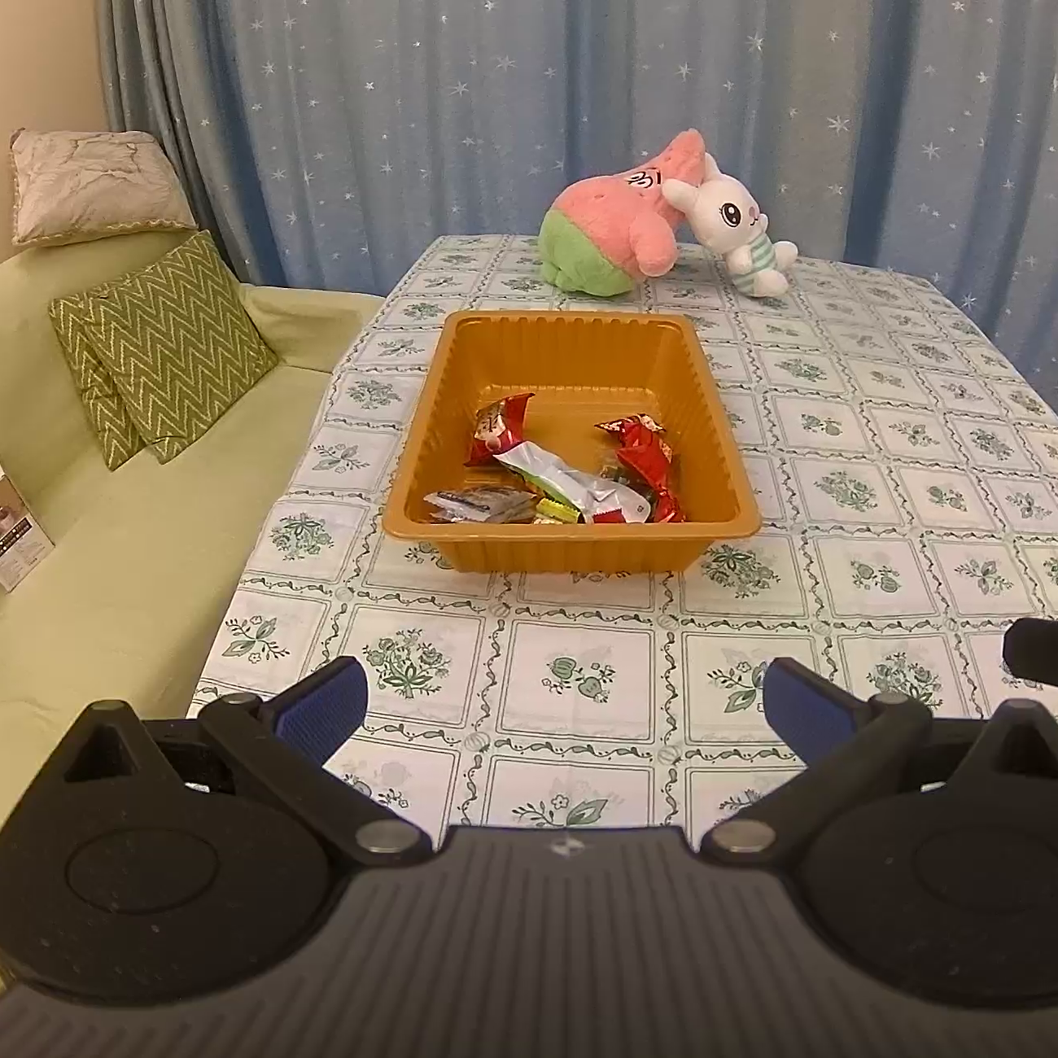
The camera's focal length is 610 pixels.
width of the orange tray in scene (centimetres)	21.4
